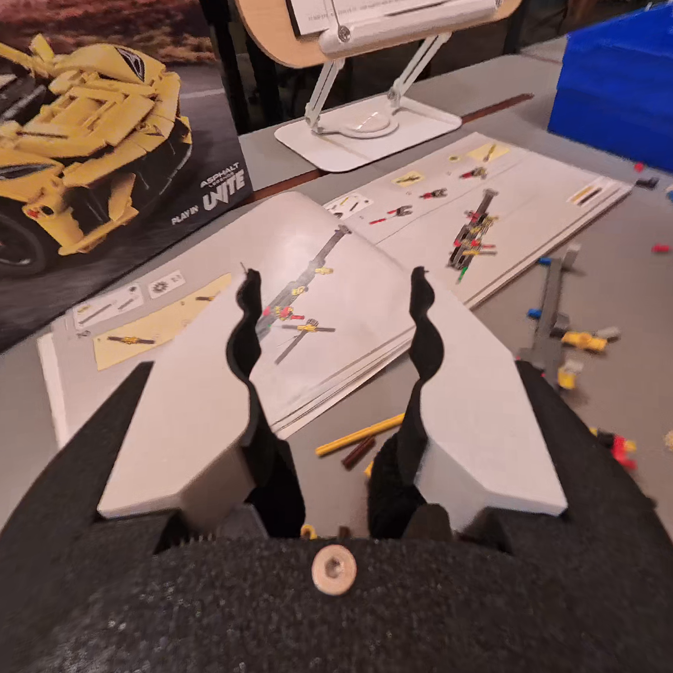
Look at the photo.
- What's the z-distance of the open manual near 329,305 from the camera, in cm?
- 27.8cm
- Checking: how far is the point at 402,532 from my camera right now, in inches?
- 7.3in
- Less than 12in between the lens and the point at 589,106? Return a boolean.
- false
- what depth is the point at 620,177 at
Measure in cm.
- 37.4cm
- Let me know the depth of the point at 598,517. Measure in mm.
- 61mm
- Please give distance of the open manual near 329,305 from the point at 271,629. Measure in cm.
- 24.0cm
